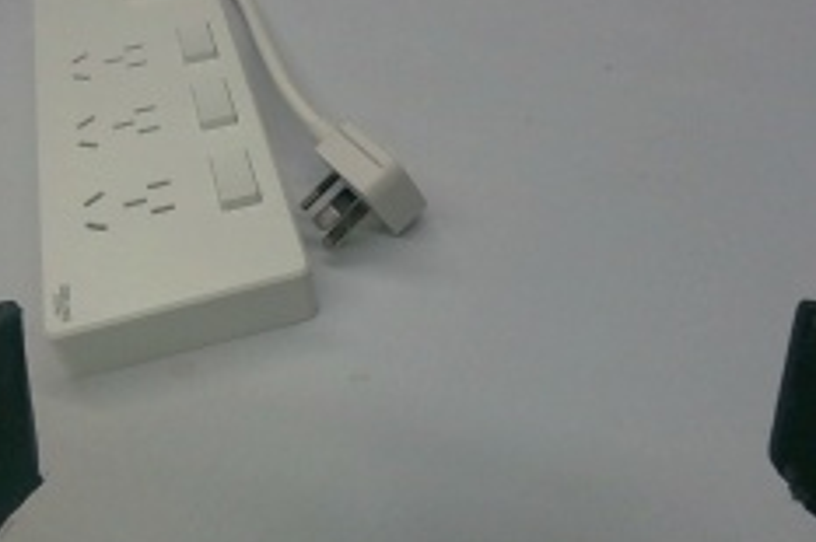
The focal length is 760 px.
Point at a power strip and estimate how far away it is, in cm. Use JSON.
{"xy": [173, 250], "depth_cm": 25.1}
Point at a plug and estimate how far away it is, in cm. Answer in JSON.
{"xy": [369, 187], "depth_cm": 25.4}
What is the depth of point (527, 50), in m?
0.343
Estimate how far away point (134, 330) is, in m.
0.242
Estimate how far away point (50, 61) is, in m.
0.325
